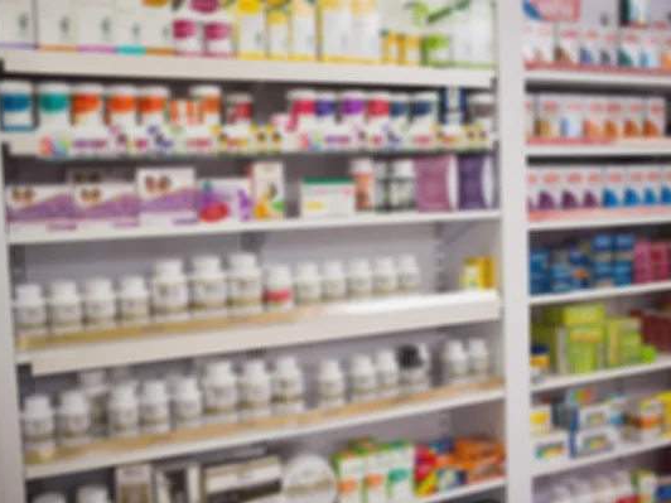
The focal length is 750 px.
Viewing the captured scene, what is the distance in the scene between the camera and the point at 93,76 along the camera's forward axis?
2583mm

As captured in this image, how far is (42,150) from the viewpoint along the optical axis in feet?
7.70

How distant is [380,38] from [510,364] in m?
1.44

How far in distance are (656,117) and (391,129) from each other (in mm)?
1480

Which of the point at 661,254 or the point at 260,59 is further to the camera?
the point at 661,254

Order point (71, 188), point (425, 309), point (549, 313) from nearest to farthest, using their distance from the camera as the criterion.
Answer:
point (71, 188) < point (425, 309) < point (549, 313)

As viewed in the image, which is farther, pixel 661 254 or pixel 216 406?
pixel 661 254

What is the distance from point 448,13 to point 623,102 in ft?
3.35

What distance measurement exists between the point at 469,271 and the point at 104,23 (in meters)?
1.70

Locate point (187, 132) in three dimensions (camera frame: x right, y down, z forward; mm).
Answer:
(-498, -398, 2533)

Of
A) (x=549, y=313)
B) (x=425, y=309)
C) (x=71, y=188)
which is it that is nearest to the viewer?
(x=71, y=188)

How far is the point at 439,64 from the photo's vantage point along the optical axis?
2.98 m

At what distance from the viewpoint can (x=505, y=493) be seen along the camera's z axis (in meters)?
3.20

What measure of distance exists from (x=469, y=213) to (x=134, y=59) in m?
1.40

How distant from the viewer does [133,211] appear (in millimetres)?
2517

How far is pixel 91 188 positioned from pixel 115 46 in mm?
467

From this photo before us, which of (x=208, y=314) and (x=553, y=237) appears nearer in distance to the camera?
(x=208, y=314)

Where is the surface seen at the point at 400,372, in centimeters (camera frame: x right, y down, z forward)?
(26, 48, 300)

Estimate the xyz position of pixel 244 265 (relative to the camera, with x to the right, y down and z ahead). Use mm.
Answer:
(-324, 49, 2671)

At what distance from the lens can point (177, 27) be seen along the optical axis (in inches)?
100

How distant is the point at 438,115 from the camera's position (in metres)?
3.05

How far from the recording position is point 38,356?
93.3 inches

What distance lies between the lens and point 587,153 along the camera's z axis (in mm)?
3275
